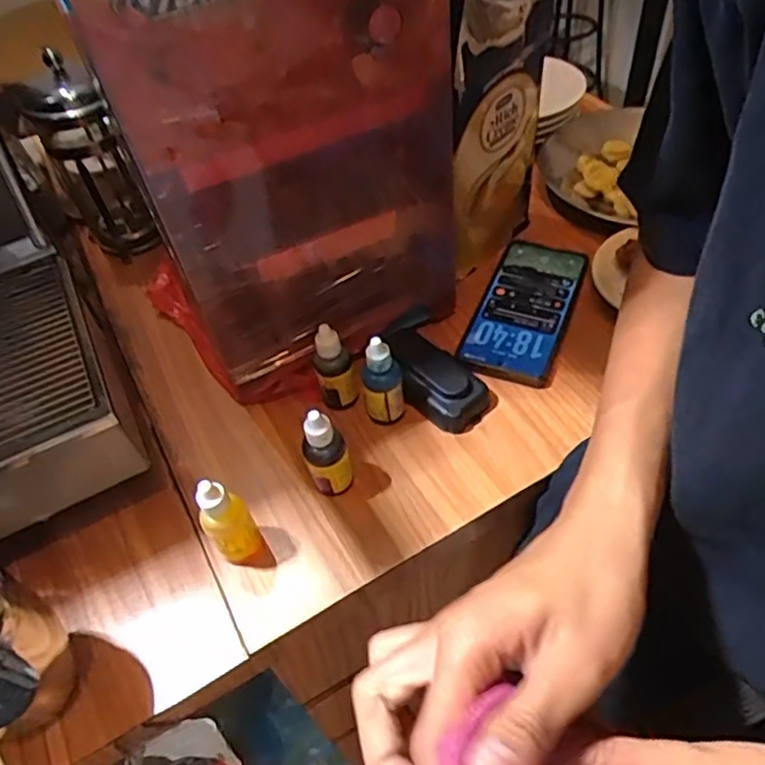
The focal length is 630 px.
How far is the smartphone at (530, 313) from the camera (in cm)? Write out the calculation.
Opposite edges: (545, 245), (498, 376)
Physical span across the line of sight ≈ 12.4 cm
Apparent span = √((545 - 498)² + (376 - 245)²) = 139 px
Depth = focal length × physical span / apparent span = 630 × 12.4 / 139 = 56.2 cm
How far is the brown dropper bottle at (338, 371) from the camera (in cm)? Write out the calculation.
Opposite edges: (324, 323), (341, 409)
Physical span across the line of sight ≈ 6.9 cm
Apparent span = √((341 - 324)² + (409 - 323)²) = 88 px
Depth = focal length × physical span / apparent span = 630 × 6.9 / 88 = 49.4 cm
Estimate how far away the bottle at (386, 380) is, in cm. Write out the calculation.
Opposite edges: (376, 336), (387, 425)
Physical span across the line of sight ≈ 6.7 cm
Apparent span = √((387 - 376)² + (425 - 336)²) = 90 px
Depth = focal length × physical span / apparent span = 630 × 6.7 / 90 = 46.9 cm
